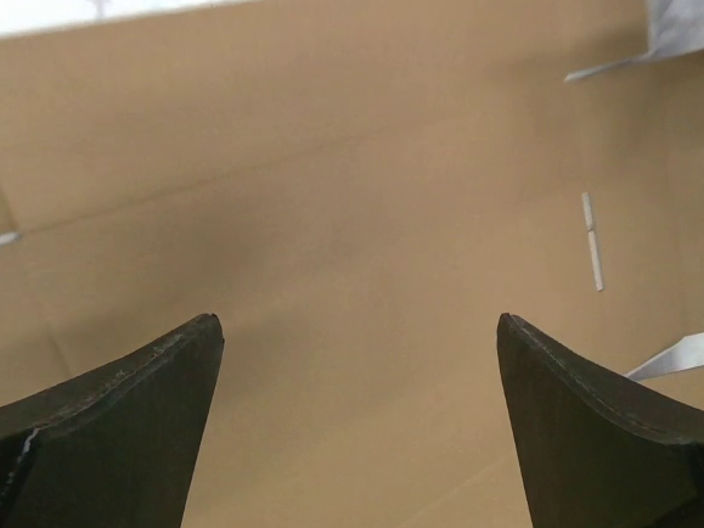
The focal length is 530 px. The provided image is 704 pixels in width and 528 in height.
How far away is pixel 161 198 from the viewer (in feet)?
0.637

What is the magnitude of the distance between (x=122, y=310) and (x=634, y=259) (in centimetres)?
27.9

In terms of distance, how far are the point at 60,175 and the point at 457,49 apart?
0.565 ft

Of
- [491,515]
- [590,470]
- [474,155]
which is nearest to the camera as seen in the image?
[590,470]

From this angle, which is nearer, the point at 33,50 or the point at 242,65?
the point at 33,50

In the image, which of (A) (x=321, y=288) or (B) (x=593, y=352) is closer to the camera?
(A) (x=321, y=288)

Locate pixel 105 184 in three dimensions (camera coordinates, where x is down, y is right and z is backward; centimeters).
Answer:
(-2.8, -8.5, -18.6)

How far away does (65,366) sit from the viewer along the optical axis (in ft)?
0.615

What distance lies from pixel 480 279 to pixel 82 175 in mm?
178

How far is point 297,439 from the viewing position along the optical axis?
0.748 ft

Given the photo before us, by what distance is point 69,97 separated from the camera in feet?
0.585

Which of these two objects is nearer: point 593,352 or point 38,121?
point 38,121

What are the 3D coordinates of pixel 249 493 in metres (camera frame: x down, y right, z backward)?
(0.095, -0.042, -0.221)

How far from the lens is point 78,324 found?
188 millimetres

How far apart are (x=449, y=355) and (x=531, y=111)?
13.1 cm

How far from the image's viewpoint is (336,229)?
0.224m

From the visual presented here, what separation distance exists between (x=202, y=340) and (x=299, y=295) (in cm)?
8.8

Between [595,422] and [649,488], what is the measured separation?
1.6 centimetres

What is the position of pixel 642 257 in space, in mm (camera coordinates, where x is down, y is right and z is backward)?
(-4, 179, -312)

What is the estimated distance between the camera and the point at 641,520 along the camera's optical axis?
0.067 m

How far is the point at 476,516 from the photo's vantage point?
0.277 meters

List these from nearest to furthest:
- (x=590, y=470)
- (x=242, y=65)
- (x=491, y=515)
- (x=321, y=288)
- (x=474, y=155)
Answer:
(x=590, y=470)
(x=242, y=65)
(x=321, y=288)
(x=474, y=155)
(x=491, y=515)

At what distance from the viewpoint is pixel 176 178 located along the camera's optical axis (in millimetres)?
195
